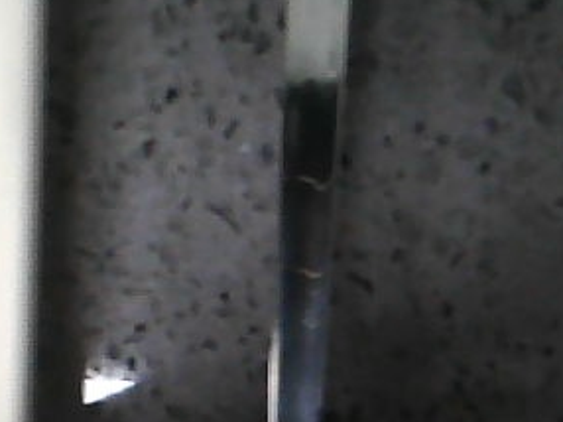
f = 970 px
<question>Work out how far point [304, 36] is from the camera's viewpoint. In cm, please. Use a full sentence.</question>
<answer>The depth of point [304, 36] is 12.2 cm.</answer>
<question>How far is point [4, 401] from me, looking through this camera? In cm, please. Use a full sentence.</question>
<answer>The estimated depth of point [4, 401] from the camera is 12.2 cm.</answer>
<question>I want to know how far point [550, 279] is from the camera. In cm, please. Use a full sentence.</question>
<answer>The z-distance from the camera to point [550, 279] is 12.2 cm.</answer>
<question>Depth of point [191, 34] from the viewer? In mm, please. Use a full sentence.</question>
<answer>Point [191, 34] lies at roughly 122 mm from the camera.</answer>
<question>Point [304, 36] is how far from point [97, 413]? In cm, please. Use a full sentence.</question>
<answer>In the real scene, point [97, 413] and point [304, 36] are separated by 5.5 cm, point to point.</answer>
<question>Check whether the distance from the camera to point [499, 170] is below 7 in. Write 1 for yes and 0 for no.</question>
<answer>1</answer>
